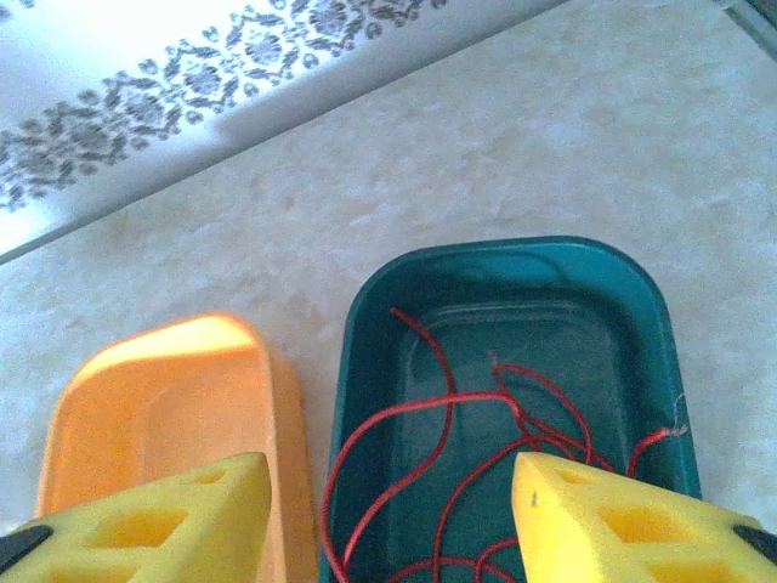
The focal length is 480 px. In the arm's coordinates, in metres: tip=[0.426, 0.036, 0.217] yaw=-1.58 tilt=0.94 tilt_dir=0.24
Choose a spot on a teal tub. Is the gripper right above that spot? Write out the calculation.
Teal tub: pixel (364, 364)
Going straight down, the gripper lands at: (506, 508)
Offset right in the picture ≈ -0.066 m
Offset up in the picture ≈ 0.075 m
Picture right, in the arm's axes = (cos(yaw), sin(yaw)) = (cos(-1.58), sin(-1.58)) = (-0.009, -1.000)
Picture up, in the arm's axes = (-sin(yaw), cos(yaw)) = (1.000, -0.009)
Move = offset right × picture right + offset up × picture up = -0.066 × (-0.009, -1.000) + 0.075 × (1.000, -0.009) = (0.076, 0.065) m
Goal = tip + move = (0.426, 0.036) + (0.076, 0.065) = (0.502, 0.101) m
Distance to move = √(0.076² + 0.065²) = 0.100 m
Lined up (within 0.02 m)? 0.100 ≥ 0.02, so no
